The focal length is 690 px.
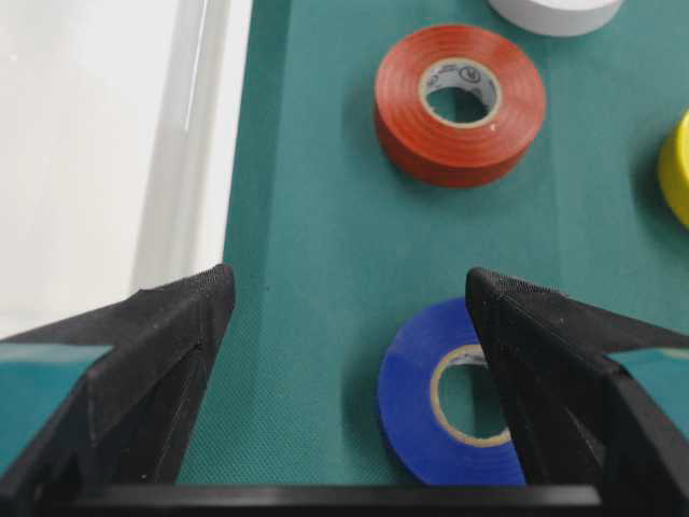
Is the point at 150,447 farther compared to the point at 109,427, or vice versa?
the point at 150,447

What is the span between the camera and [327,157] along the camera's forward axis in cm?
30.2

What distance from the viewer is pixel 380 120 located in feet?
0.966

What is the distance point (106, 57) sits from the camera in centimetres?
31.5

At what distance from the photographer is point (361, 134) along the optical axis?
0.307 metres

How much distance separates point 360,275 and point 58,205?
12.9 centimetres

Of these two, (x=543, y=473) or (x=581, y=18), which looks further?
(x=581, y=18)

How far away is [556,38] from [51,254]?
254mm

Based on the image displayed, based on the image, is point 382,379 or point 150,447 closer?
point 150,447

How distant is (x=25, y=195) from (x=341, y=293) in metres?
0.139

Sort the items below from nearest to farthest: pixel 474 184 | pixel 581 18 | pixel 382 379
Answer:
pixel 382 379 → pixel 474 184 → pixel 581 18

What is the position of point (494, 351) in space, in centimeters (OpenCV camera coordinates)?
(3.5, 2.1, 14.8)

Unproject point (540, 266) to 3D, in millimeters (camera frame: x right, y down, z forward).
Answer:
(87, 5, 287)

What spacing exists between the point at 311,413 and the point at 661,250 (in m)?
0.165

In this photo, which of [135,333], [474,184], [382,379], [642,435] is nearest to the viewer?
[642,435]

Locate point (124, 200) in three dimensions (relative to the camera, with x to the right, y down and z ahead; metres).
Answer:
(-0.088, -0.022, 0.288)

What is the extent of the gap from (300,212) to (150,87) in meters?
0.092

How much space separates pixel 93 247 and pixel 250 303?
0.069 meters

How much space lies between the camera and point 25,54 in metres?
0.314

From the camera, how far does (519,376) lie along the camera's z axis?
13.7 centimetres

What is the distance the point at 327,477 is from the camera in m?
0.250

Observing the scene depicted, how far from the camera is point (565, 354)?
0.106 m

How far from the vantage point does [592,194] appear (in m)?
0.302
